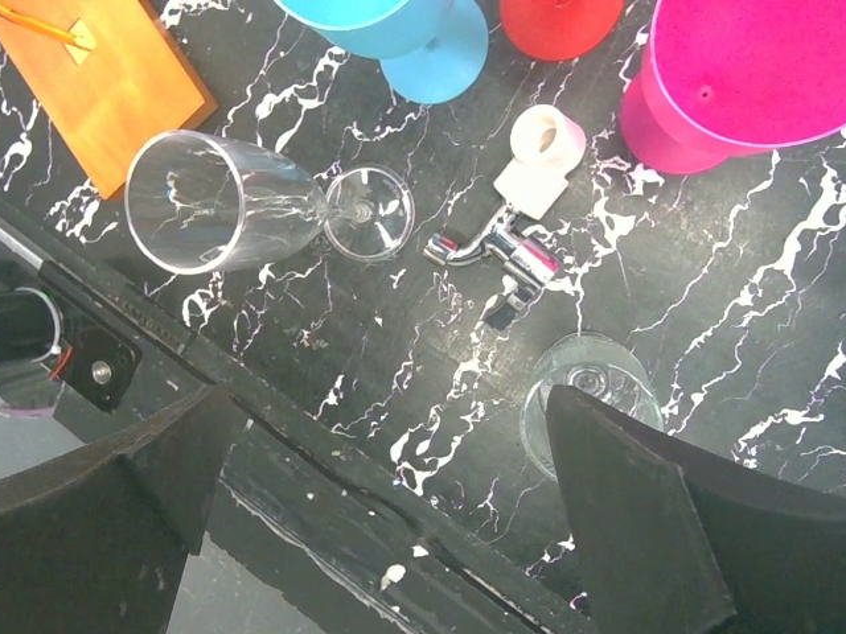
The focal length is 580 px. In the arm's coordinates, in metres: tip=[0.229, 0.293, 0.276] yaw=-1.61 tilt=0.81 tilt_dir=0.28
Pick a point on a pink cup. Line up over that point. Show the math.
Pink cup: at (766, 73)
Where the gripper would land: (503, 308)
Error right in the picture ≈ 0.120 m
Error up in the picture ≈ 0.111 m
Picture right, in the arm's axes = (cos(yaw), sin(yaw)) = (cos(-1.61), sin(-1.61)) = (-0.039, -0.999)
Picture up, in the arm's axes = (-sin(yaw), cos(yaw)) = (0.999, -0.039)
Move = error right * picture right + error up * picture up = 0.120 * (-0.039, -0.999) + 0.111 * (0.999, -0.039) = (0.106, -0.124) m
Target = tip + move = (0.229, 0.293) + (0.106, -0.124) = (0.335, 0.169) m
Length of the move = sqrt(0.106^2 + (-0.124)^2) = 0.163 m
Lined up already (within 0.02 m)? 0.163 >= 0.02, so no
